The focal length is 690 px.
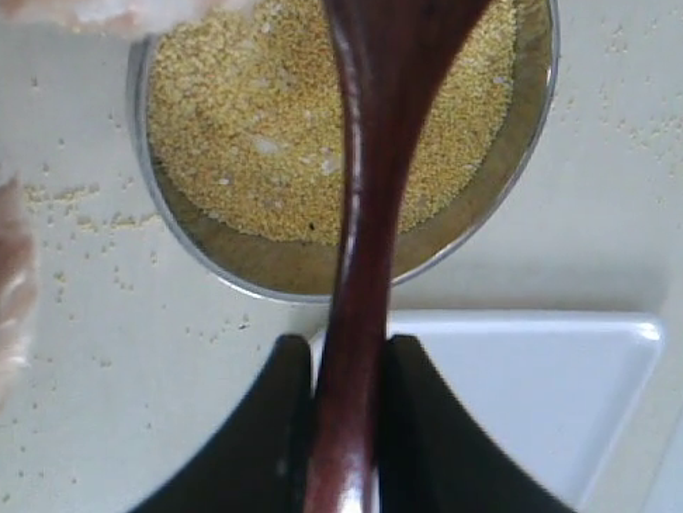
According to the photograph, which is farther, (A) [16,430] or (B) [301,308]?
(B) [301,308]

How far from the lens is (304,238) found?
252 millimetres

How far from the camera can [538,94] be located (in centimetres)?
23.5

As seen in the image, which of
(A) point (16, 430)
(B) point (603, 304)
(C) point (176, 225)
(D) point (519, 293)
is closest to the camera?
(C) point (176, 225)

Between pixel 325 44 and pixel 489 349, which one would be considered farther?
pixel 489 349

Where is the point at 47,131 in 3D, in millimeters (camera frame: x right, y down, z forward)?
(-98, -42, 231)

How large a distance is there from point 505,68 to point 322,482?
0.567 feet

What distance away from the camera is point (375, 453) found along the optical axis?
11.2 centimetres

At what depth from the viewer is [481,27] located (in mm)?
225

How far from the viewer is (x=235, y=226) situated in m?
0.236

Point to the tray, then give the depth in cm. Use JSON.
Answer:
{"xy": [536, 373], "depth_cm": 42.4}

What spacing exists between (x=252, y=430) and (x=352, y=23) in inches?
2.15

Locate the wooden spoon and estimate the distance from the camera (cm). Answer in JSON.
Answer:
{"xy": [375, 148], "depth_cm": 9.8}

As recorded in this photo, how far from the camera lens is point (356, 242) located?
0.101 m

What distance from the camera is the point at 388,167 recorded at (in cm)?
9.9

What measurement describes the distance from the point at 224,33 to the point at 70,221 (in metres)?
0.099

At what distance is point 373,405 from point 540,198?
27.0cm

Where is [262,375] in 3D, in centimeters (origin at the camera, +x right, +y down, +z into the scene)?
(-1.1, 1.7, 10.2)

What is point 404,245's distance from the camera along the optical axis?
254 mm
